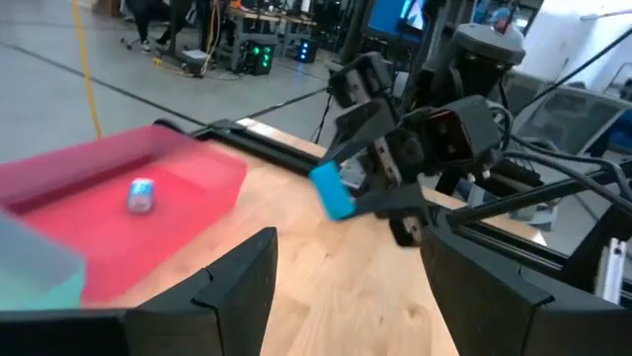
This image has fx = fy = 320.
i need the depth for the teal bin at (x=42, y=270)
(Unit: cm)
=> 28.5 cm
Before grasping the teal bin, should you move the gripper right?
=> No
